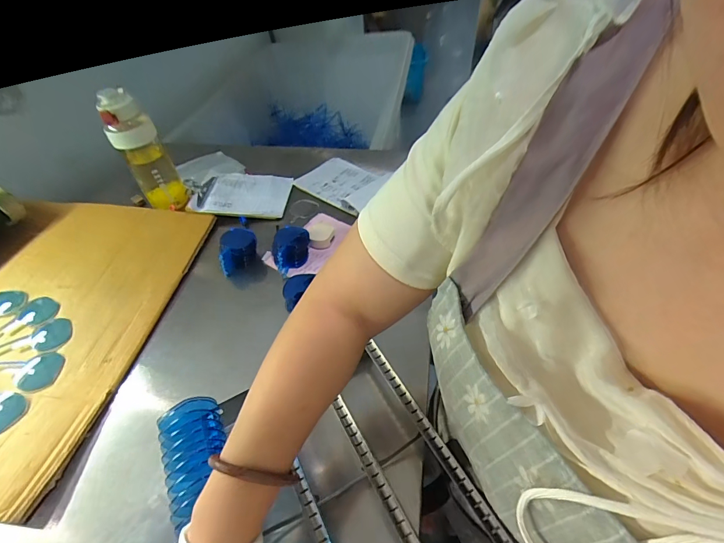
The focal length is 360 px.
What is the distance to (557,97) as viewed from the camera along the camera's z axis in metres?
0.204

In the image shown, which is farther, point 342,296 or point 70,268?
point 70,268

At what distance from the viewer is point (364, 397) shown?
0.595 m

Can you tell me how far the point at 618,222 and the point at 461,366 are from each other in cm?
12.9

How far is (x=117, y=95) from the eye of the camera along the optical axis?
2.339ft

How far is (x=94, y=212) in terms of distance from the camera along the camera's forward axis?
83.3 cm

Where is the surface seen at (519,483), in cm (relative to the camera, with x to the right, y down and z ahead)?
(9.6, 12.9, 22.1)

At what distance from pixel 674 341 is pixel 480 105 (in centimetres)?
16.6

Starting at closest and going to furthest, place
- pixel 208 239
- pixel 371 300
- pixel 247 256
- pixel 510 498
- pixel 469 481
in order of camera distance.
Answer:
pixel 510 498
pixel 371 300
pixel 469 481
pixel 247 256
pixel 208 239

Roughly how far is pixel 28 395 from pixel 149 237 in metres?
0.352

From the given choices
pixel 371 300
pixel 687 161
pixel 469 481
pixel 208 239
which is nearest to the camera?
pixel 687 161

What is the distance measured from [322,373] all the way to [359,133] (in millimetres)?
2200

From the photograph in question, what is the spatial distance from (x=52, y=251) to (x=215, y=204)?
34.1 cm

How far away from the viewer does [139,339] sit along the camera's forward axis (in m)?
0.608

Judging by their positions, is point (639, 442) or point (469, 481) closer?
point (639, 442)

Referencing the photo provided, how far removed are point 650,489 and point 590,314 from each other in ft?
0.286

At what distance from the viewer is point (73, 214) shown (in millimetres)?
840

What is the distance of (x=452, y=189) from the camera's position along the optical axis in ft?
0.757

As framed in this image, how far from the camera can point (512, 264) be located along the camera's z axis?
0.764ft

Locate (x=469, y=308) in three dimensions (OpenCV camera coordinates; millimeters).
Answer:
(75, 26, 254)

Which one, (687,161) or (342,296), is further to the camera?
(342,296)

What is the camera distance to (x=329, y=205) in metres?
0.840

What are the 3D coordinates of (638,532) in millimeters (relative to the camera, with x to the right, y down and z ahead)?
(134, 126, 176)
